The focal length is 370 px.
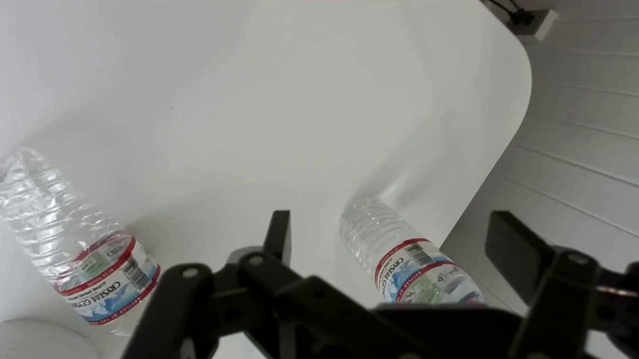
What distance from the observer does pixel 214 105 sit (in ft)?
1.07

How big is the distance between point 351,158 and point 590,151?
0.69 meters

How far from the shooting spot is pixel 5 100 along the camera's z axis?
0.907 feet

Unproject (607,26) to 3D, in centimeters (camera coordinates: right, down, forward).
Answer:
(67.7, -36.8, 86.5)

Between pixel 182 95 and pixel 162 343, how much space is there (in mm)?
270

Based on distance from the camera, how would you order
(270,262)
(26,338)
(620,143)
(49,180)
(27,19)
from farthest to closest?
(620,143)
(26,338)
(49,180)
(27,19)
(270,262)

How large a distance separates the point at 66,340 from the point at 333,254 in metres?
0.28

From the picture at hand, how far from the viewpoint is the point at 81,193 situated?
30.2cm

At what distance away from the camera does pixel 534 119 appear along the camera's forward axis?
3.092 feet

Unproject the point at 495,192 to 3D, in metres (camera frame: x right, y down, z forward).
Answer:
(0.460, 0.027, 0.967)

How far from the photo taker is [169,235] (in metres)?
0.36

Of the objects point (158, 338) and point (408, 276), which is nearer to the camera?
point (158, 338)

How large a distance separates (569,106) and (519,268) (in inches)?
36.52

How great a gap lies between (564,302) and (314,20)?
0.30 metres

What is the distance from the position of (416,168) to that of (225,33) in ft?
0.81

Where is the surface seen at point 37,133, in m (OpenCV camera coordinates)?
(-0.225, -0.039, 0.291)

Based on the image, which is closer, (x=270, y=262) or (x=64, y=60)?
(x=270, y=262)

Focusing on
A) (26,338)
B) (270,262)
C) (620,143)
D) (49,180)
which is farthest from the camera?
(620,143)

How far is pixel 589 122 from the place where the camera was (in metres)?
0.82

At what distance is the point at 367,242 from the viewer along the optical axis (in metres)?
0.34

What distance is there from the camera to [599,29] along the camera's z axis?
2.881 feet

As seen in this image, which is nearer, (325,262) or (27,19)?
(27,19)

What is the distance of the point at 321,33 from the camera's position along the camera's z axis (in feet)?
1.08
